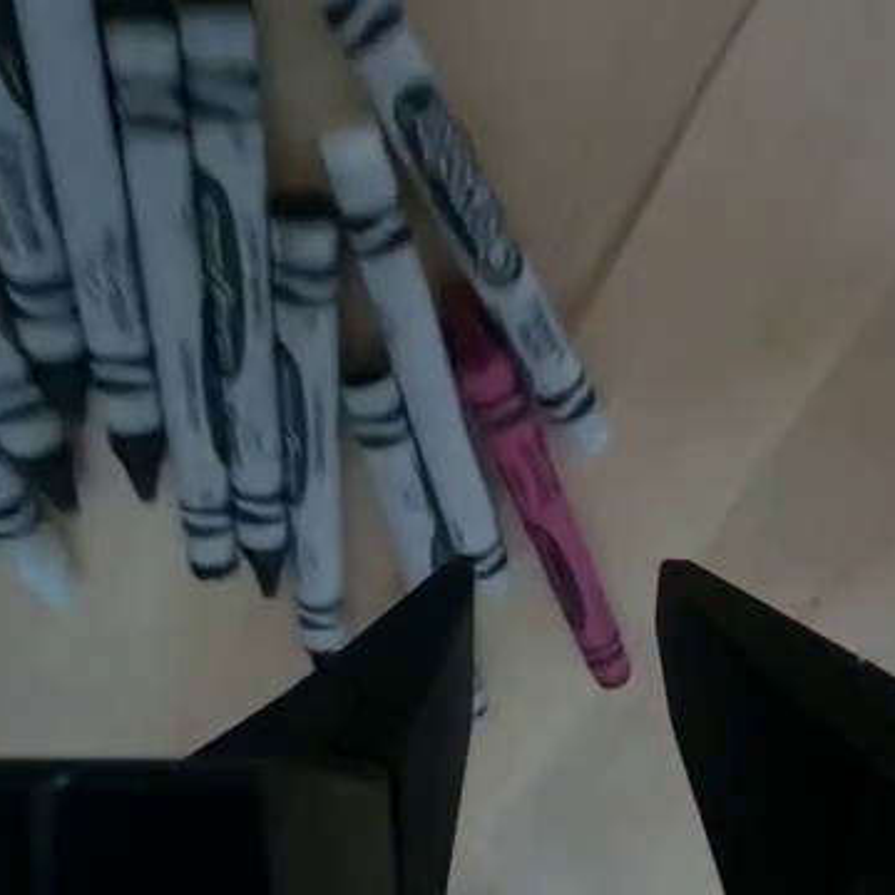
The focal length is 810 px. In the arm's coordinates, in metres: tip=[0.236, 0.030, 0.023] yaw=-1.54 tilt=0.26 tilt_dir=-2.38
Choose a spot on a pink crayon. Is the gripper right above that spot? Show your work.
Pink crayon: pixel (505, 423)
Going straight down, the gripper lands at: (526, 469)
Offset right in the picture ≈ -0.004 m
Offset up in the picture ≈ 0.010 m
Picture right, in the arm's axes = (cos(yaw), sin(yaw)) = (cos(-1.54), sin(-1.54)) = (0.031, -1.000)
Picture up, in the arm's axes = (-sin(yaw), cos(yaw)) = (1.000, 0.031)
Move = offset right × picture right + offset up × picture up = -0.004 × (0.031, -1.000) + 0.010 × (1.000, 0.031) = (0.010, 0.004) m
Target = tip + move = (0.236, 0.030) + (0.010, 0.004) = (0.246, 0.034) m
Length of the move = √(0.010² + 0.004²) = 0.011 m
Lined up (within 0.02 m)? 0.011 < 0.02, so yes
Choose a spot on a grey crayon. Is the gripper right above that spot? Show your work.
Grey crayon: pixel (406, 63)
Going straight down, the gripper lands at: (526, 469)
Offset right in the picture ≈ -0.016 m
Offset up in the picture ≈ 0.062 m
Picture right, in the arm's axes = (cos(yaw), sin(yaw)) = (cos(-1.54), sin(-1.54)) = (0.031, -1.000)
Picture up, in the arm's axes = (-sin(yaw), cos(yaw)) = (1.000, 0.031)
Move = offset right × picture right + offset up × picture up = -0.016 × (0.031, -1.000) + 0.062 × (1.000, 0.031) = (0.062, 0.018) m
Target = tip + move = (0.236, 0.030) + (0.062, 0.018) = (0.298, 0.048) m
Length of the move = √(0.062² + 0.018²) = 0.065 m
Lined up (within 0.02 m)? 0.065 ≥ 0.02, so no
